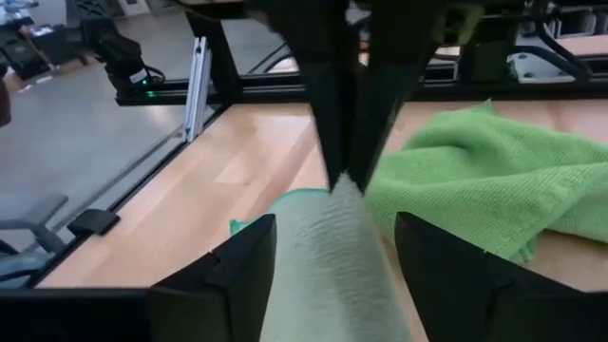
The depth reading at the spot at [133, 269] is 10.3in.
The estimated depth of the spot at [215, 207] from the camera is 12.0in.
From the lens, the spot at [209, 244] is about 10.5in away.
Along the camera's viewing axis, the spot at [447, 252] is 2.9in out.
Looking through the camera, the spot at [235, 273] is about 2.5in away.
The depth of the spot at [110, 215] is 12.6in.
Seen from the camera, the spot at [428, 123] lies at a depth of 10.8in.
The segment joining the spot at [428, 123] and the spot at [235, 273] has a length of 10.0in.
